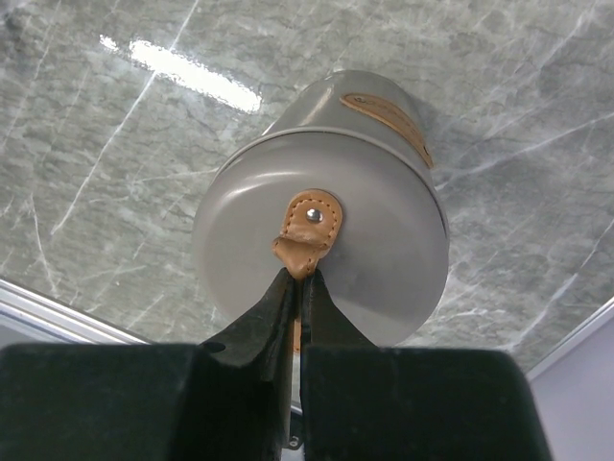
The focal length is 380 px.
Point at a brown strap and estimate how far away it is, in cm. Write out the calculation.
Position in the image: (305, 239)
Opposite edges: (290, 273), (325, 191)
Apparent span = √((325 − 290)² + (273 − 191)²) = 89 px
Real span ≈ 3.0 cm
Distance = focal length × real span / apparent span = 380 × 3.0 / 89 = 12.8 cm
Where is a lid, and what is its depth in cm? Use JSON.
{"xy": [385, 268], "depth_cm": 14.1}
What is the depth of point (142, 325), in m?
0.449
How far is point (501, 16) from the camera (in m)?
0.228
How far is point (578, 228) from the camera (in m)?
0.287
